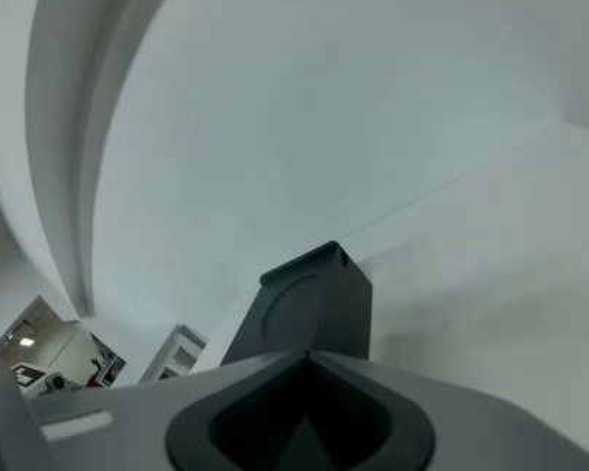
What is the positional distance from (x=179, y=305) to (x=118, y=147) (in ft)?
1.998

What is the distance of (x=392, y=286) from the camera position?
0.740ft

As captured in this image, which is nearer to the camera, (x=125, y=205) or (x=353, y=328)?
(x=353, y=328)

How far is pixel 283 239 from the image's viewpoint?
453 millimetres

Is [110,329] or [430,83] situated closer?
[430,83]

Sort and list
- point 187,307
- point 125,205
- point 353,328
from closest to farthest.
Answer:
point 353,328
point 125,205
point 187,307

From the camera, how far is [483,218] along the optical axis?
192mm

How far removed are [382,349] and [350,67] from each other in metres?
0.328

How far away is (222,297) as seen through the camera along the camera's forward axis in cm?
65.5

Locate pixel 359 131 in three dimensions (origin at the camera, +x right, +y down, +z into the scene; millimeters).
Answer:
(90, -149, 288)

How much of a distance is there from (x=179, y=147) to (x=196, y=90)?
12.0cm

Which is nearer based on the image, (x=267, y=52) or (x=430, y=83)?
(x=430, y=83)

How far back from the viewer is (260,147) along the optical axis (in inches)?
13.69

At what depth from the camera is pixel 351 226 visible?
383mm

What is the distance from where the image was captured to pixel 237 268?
0.553 meters

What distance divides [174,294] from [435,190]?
2.830ft

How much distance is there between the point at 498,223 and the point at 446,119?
0.156 meters

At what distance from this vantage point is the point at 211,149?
37.7 cm

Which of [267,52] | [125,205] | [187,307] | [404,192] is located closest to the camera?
[267,52]

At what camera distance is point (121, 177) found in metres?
0.494

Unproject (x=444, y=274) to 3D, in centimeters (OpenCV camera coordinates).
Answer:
(14.5, 3.7, 18.3)

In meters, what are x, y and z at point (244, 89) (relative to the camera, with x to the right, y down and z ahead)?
(-0.077, -0.222, 0.297)

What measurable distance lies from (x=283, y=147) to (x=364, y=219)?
7.13 inches
